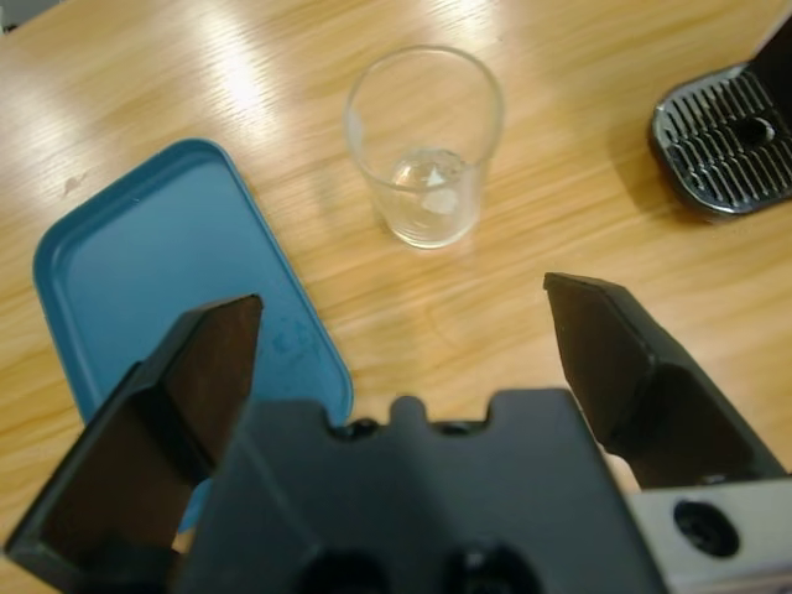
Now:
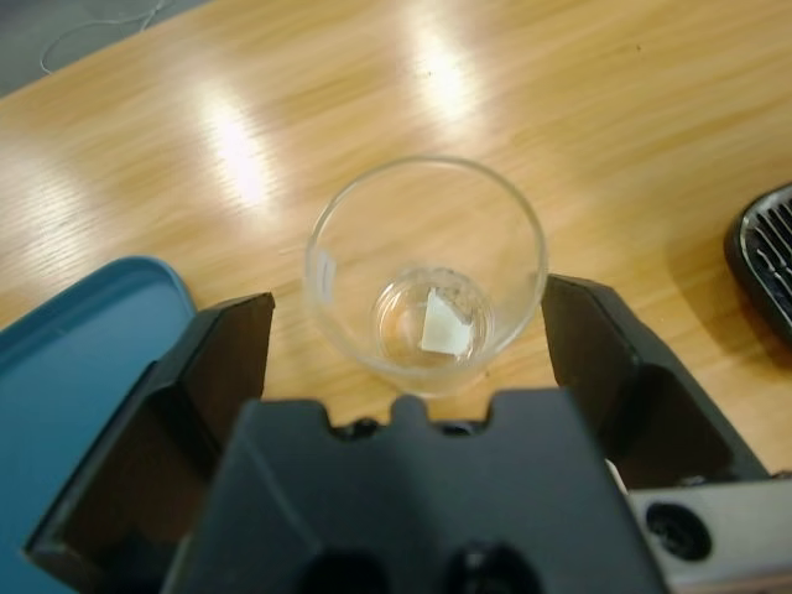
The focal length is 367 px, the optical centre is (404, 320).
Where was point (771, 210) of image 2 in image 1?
[683, 97]
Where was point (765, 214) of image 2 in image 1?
[678, 100]
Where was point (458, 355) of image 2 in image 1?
[444, 214]
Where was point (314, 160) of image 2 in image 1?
[331, 57]
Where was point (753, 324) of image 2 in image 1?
[664, 190]
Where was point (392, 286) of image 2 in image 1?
[395, 163]
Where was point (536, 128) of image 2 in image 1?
[516, 30]
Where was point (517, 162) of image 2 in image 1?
[499, 60]
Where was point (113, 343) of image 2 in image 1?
[180, 209]
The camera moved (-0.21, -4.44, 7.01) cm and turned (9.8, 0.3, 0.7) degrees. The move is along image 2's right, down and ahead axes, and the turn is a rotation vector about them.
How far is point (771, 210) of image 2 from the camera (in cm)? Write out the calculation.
Match in image 1: (683, 97)
Lens distortion: too large to triangulate
Depth ~ 15.4 cm
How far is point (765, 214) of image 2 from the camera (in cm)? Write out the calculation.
Match in image 1: (678, 100)
Lens distortion: too large to triangulate
Depth ~ 15.4 cm
